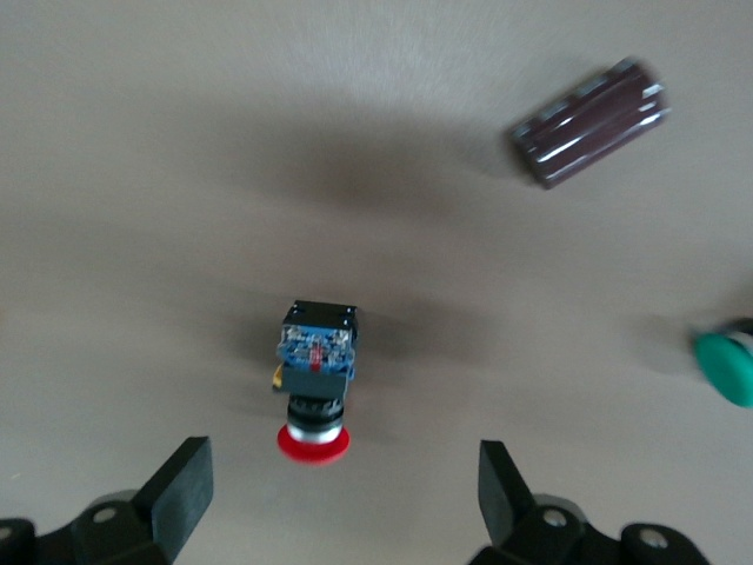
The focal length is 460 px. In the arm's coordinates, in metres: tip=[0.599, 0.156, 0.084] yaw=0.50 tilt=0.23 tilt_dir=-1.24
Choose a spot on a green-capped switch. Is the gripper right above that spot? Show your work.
Green-capped switch: at (724, 366)
Going straight down, the gripper lands at: (363, 341)
Offset right in the image ≈ 0.178 m
Offset up in the image ≈ -0.004 m
Image right, in the arm's axes = (cos(yaw), sin(yaw)) = (cos(0.50), sin(0.50)) = (0.878, 0.479)
Image up, in the arm's axes = (-sin(yaw), cos(yaw)) = (-0.479, 0.878)
Move = offset right × image right + offset up × image up = 0.178 × (0.878, 0.479) + (-0.004) × (-0.479, 0.878) = (0.158, 0.082) m
Goal = tip + move = (0.599, 0.156) + (0.158, 0.082) = (0.757, 0.238) m
Length of the move = √(0.158² + 0.082²) = 0.178 m
Lined up (within 0.02 m)? 0.178 ≥ 0.02, so no
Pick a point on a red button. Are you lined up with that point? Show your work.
Red button: at (315, 377)
Going straight down, the gripper lands at: (363, 341)
Offset right in the image ≈ -0.022 m
Offset up in the image ≈ -0.006 m
Image right, in the arm's axes = (cos(yaw), sin(yaw)) = (cos(0.50), sin(0.50)) = (0.878, 0.479)
Image up, in the arm's axes = (-sin(yaw), cos(yaw)) = (-0.479, 0.878)
Move = offset right × image right + offset up × image up = -0.022 × (0.878, 0.479) + (-0.006) × (-0.479, 0.878) = (-0.016, -0.016) m
Goal = tip + move = (0.599, 0.156) + (-0.016, -0.016) = (0.583, 0.140) m
Length of the move = √((-0.016)² + (-0.016)²) = 0.023 m
Lined up (within 0.02 m)? 0.023 ≥ 0.02, so no
